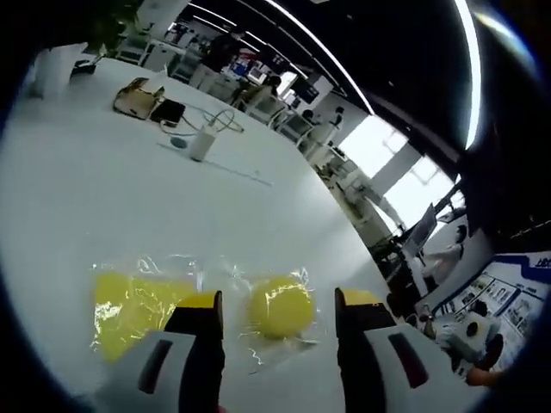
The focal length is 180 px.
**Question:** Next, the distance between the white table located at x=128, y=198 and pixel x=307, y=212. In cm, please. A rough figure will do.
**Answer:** 44 centimeters

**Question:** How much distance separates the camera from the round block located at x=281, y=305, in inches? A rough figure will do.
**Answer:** 7 inches

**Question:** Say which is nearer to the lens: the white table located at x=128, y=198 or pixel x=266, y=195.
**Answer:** the white table located at x=128, y=198

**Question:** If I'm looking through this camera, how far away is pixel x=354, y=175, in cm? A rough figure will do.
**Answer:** 488 centimeters

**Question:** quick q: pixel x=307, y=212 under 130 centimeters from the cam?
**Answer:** yes

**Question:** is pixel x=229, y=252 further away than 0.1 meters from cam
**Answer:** yes

